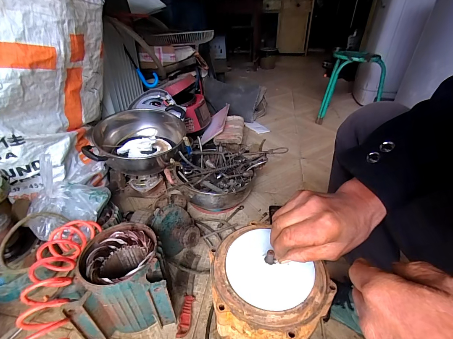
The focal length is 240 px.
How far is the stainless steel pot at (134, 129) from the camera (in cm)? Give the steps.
Endpoints: (81, 148), (180, 147)
True span ~ 39.4 cm
Span in pixels = sqrt((180 - 81)**2 + (148 - 147)**2) = 99 px
Distance from the camera = focal length * true span / span in pixels = 240 * 39.4 / 99 = 95.5 cm
